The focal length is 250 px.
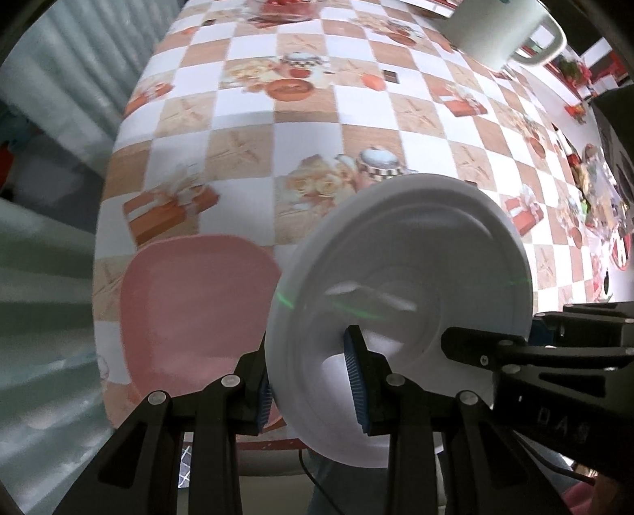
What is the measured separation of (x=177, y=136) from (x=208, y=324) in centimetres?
19.6

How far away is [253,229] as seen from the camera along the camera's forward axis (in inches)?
8.27

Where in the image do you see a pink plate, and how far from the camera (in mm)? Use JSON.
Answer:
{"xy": [187, 301], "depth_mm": 174}

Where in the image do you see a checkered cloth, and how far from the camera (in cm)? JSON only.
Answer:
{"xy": [319, 123], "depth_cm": 23.2}

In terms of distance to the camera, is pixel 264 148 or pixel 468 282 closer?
pixel 468 282

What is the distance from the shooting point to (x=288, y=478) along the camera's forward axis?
1.810ft

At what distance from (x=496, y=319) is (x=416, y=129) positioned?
0.22 meters

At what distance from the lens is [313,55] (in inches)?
9.82

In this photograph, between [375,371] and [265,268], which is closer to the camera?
[375,371]

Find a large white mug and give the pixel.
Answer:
(501, 29)

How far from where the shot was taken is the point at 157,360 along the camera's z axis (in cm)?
15.7

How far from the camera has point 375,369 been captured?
84 millimetres

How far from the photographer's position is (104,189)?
0.20 metres

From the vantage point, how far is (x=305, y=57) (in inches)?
9.75

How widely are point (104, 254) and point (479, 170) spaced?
43.2cm

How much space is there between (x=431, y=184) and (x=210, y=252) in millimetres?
157

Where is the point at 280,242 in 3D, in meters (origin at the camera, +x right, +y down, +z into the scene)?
(-0.031, -0.013, 0.211)

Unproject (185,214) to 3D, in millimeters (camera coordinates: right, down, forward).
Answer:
(-119, -40, 204)

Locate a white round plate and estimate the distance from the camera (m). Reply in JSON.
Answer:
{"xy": [406, 285], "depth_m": 0.131}

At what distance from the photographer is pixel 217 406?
6.2 centimetres

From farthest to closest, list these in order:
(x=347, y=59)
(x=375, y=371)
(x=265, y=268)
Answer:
1. (x=347, y=59)
2. (x=265, y=268)
3. (x=375, y=371)
